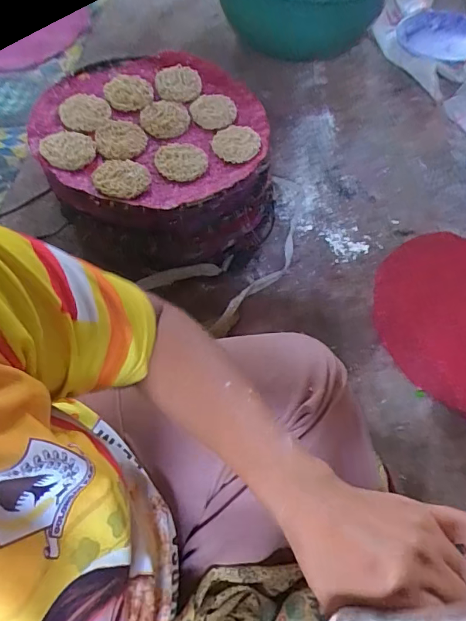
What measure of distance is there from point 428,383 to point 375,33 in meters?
0.90

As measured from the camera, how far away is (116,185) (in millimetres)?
630

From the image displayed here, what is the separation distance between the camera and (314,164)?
939 millimetres

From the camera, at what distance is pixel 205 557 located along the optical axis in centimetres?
47.7

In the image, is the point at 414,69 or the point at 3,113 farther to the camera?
the point at 414,69

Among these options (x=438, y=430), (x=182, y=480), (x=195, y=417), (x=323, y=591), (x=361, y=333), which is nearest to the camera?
(x=323, y=591)

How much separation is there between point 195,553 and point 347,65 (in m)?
1.05

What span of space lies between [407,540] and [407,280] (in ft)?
2.01

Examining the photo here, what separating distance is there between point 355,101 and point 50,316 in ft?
3.29

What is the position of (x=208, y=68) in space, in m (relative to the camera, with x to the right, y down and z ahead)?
(-0.039, -0.393, 0.745)

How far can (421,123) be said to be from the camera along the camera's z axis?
1018 millimetres

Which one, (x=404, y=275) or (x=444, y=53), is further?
(x=444, y=53)

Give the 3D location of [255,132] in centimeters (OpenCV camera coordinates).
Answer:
(3.5, -27.2, 70.5)

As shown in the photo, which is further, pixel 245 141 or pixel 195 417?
pixel 245 141

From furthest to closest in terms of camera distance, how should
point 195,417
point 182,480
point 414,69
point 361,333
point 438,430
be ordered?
point 414,69 > point 361,333 > point 438,430 > point 182,480 > point 195,417

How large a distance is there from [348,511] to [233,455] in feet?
0.27

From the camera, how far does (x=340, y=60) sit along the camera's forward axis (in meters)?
1.06

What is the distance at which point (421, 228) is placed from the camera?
2.841 ft

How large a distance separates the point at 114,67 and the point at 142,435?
601 millimetres

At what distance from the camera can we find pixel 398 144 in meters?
0.99

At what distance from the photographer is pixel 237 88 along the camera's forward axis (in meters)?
0.78

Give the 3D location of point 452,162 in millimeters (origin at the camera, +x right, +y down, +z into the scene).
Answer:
(464, -313, 969)

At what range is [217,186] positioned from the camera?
646 millimetres
